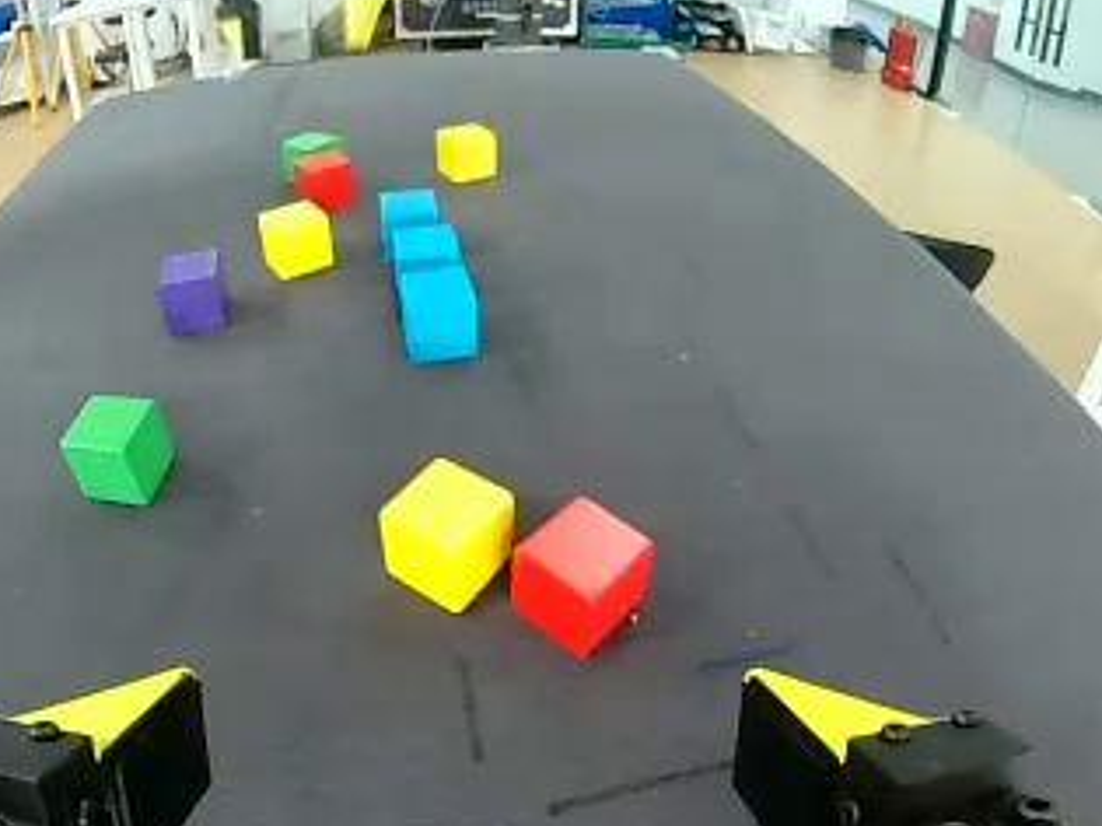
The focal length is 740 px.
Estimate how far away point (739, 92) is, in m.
3.451
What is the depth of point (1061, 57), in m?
2.755
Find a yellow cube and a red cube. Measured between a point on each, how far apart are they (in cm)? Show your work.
Yellow cube: at (449, 526), depth ≈ 21.5 cm
Red cube: at (582, 568), depth ≈ 20.3 cm
Offset in the image plane ≈ 3.9 cm
Depth offset = 21.5 − 20.3 = 1.2 cm
Straight-line distance = √(offset in the image plane² + depth offset²) = √(3.9² + 1.2²) = 4.1 cm
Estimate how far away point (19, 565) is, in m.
0.233
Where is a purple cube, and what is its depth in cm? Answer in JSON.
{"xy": [190, 288], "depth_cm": 33.0}
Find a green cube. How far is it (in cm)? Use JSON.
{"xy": [120, 439], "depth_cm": 24.3}
